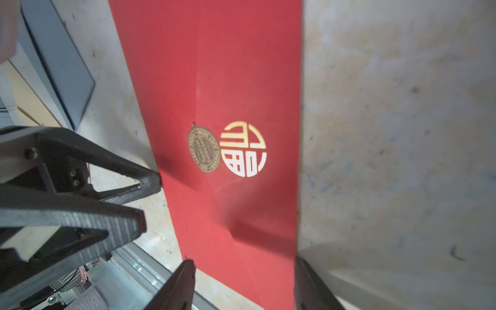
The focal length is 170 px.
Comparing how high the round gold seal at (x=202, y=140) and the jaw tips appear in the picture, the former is higher.
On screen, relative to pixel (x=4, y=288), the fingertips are higher.
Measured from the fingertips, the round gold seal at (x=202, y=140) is 7 centimeters away.
